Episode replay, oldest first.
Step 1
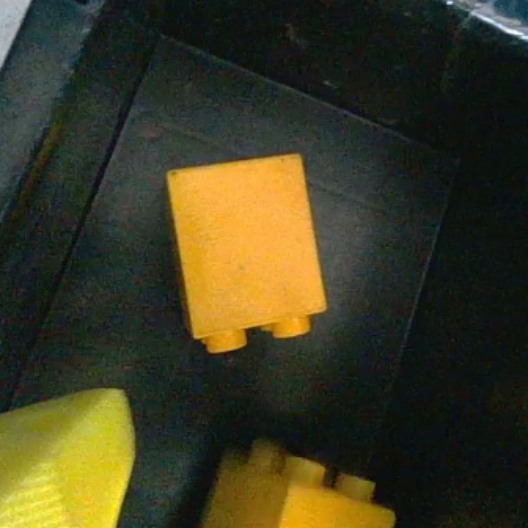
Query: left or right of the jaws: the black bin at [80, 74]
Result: left
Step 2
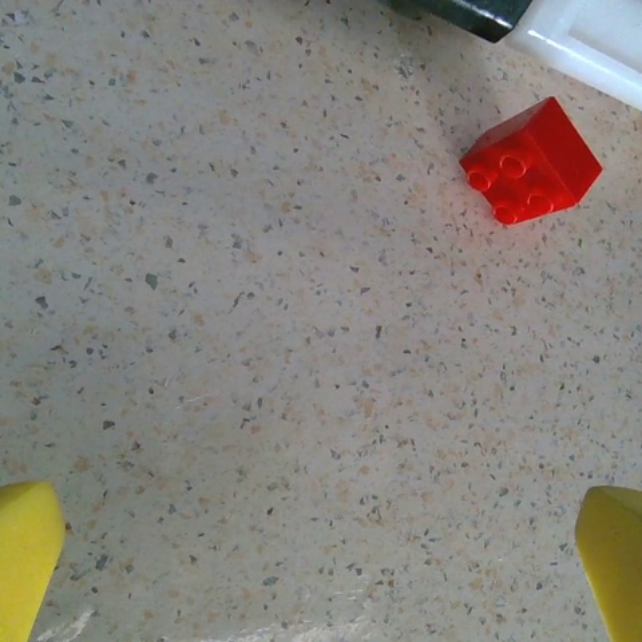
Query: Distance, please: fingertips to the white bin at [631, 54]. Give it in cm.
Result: 18.5 cm
